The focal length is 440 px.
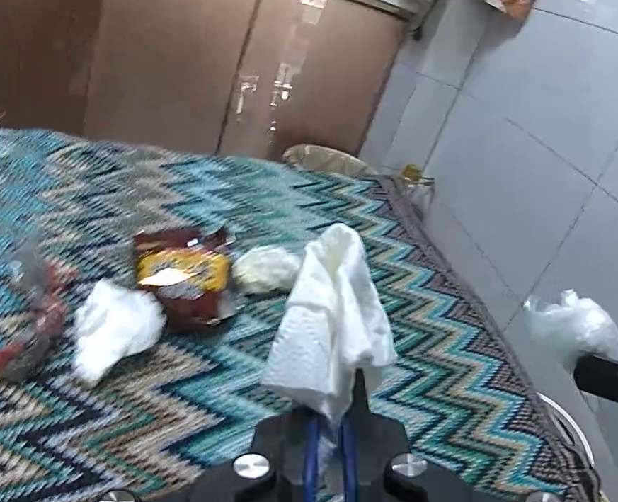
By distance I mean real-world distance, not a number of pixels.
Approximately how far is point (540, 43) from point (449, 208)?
511mm

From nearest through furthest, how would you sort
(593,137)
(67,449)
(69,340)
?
(67,449)
(69,340)
(593,137)

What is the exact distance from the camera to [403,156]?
1261mm

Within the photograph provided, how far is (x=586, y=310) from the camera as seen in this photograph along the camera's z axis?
0.183 metres

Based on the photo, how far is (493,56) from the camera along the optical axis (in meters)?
1.014

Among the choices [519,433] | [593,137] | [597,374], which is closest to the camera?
[597,374]

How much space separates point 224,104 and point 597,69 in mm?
1016

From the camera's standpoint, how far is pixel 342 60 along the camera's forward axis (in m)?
1.234

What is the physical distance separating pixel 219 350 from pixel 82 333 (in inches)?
3.79

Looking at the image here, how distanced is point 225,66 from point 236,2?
19.7cm

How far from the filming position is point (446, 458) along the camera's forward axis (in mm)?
268

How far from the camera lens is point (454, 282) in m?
0.466

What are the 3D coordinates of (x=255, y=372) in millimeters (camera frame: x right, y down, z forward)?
(-37, 83, 289)

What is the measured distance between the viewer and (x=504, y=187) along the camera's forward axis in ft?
3.073

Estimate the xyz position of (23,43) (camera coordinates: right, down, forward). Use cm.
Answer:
(-52.7, -38.2, 60.2)

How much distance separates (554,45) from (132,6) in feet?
3.630

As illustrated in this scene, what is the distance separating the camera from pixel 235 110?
50.05 inches

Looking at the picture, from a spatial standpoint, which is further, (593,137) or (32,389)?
(593,137)

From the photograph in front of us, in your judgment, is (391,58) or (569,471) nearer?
(569,471)

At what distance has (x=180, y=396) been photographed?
0.254 metres

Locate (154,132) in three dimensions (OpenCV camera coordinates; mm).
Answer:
(-485, -371, 1268)

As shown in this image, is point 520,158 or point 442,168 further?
point 442,168

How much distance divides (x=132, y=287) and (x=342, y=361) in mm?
257
